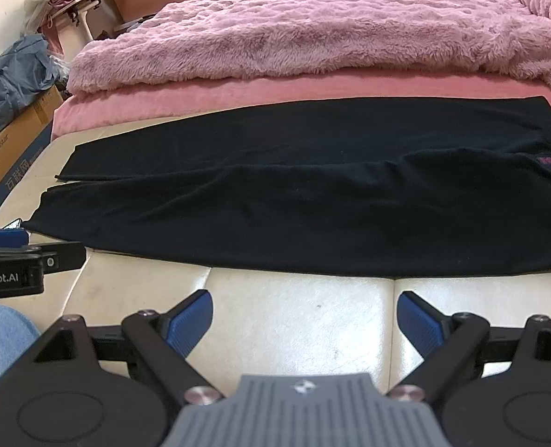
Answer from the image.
Of pixel column 211, row 1 and pixel column 159, row 54, the lower depth value goes to pixel column 159, row 54.
The distance of pixel column 89, row 225 from pixel column 324, row 150 is about 36.1 centimeters.
In the depth comparison of pixel column 324, row 150 and pixel column 65, row 194, the closer one is pixel column 324, row 150.
The distance between the lens and pixel column 89, row 225 is 46.5 centimeters.
